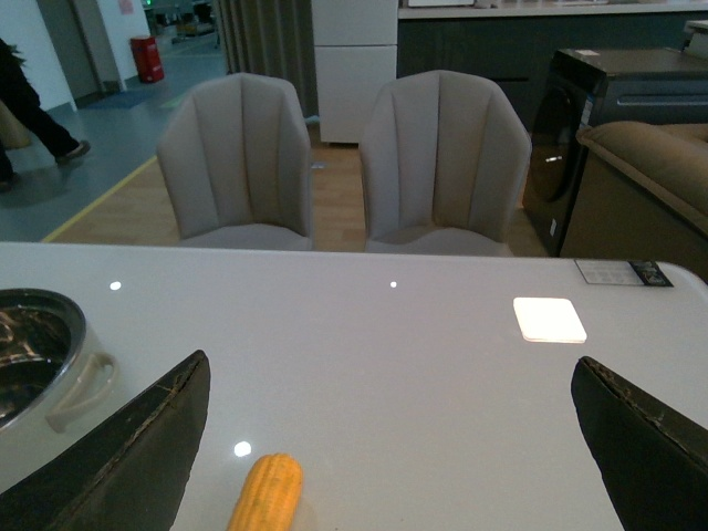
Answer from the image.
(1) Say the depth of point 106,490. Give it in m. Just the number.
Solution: 0.065
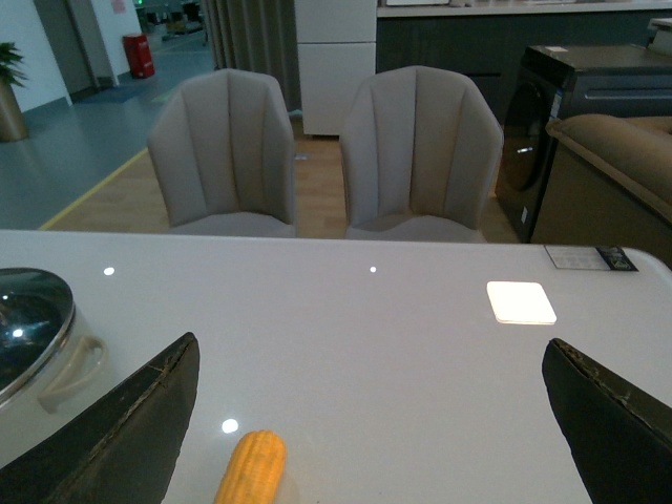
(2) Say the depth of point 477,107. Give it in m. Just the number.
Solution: 1.089
